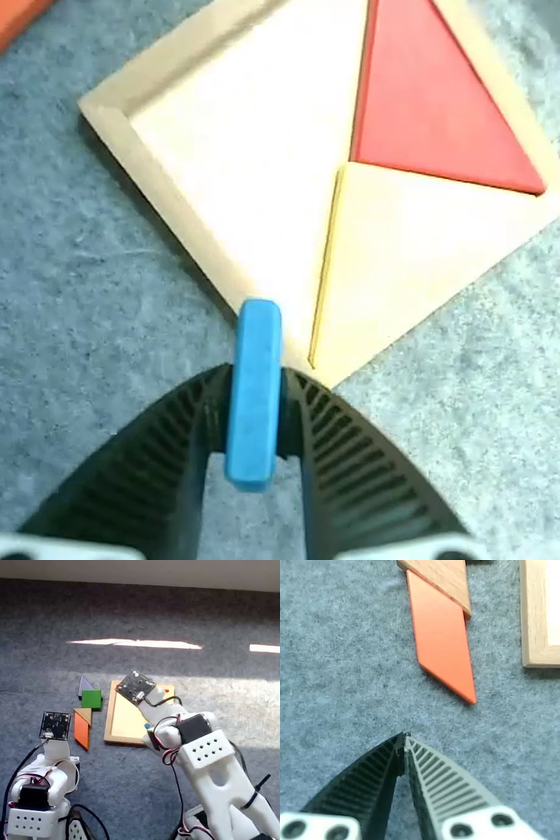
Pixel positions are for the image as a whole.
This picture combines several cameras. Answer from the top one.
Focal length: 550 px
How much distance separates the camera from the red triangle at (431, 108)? 178 millimeters
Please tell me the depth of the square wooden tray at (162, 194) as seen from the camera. 175 millimeters
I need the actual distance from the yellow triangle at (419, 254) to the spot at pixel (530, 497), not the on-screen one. 107 millimeters
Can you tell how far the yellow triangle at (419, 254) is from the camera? 184 millimeters
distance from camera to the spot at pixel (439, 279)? 187 millimeters
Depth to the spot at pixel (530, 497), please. 210 millimeters
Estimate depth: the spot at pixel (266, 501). 197 millimeters
